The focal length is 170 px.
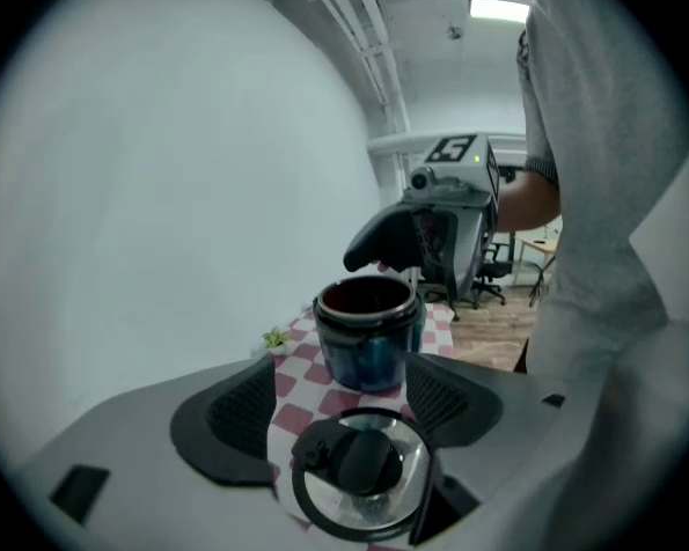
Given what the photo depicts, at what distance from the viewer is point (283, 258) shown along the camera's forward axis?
26.12 inches

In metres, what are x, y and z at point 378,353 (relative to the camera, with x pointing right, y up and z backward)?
(0.061, -0.141, -0.298)

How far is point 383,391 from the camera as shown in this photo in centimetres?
35.6

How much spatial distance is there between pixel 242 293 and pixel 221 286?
0.246 ft

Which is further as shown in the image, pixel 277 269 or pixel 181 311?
pixel 277 269

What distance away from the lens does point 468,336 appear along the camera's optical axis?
1.39 metres

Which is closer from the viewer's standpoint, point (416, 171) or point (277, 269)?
point (416, 171)

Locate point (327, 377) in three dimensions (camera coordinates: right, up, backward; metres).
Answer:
(-0.044, -0.266, -0.415)

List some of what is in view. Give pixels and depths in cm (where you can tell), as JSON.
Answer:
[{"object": "pot", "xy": [371, 332], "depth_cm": 28.7}, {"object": "lid", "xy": [364, 469]}]

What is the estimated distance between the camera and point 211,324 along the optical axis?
0.40 meters

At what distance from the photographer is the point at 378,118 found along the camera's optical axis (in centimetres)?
179.0

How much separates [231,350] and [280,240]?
16.76 inches

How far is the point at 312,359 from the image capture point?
1.591ft

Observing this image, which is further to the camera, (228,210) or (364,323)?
(228,210)

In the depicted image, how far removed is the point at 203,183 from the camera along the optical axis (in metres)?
0.36

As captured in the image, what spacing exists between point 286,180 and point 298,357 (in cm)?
68.3

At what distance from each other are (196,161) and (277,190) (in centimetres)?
31.9

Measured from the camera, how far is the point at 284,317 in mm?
665
